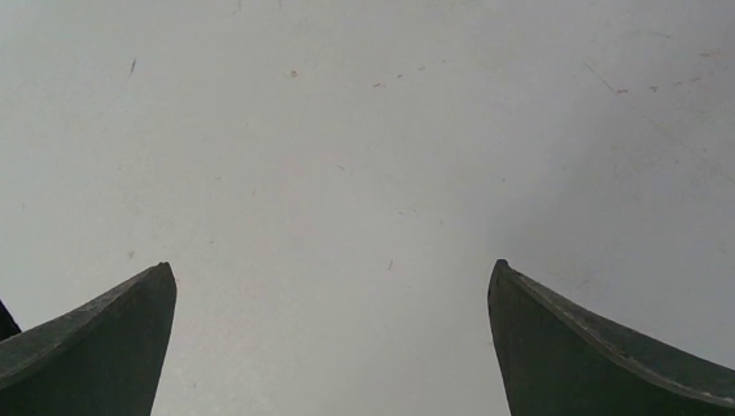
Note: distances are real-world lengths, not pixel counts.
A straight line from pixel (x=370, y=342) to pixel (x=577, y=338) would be 10 inches long.
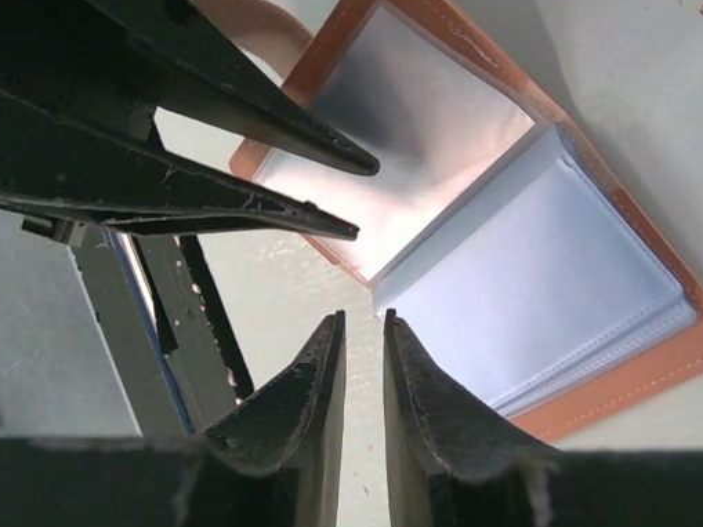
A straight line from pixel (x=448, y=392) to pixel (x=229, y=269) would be 9 inches long.
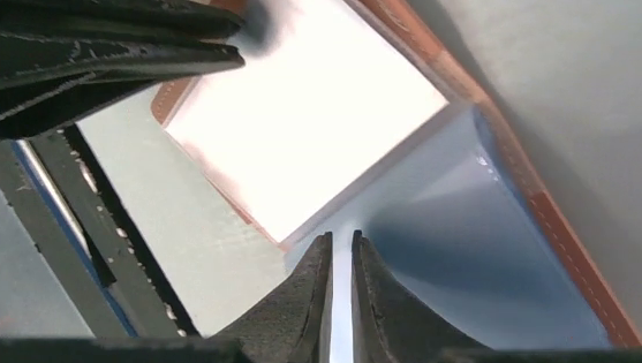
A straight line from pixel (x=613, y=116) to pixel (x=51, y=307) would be 16 inches long.
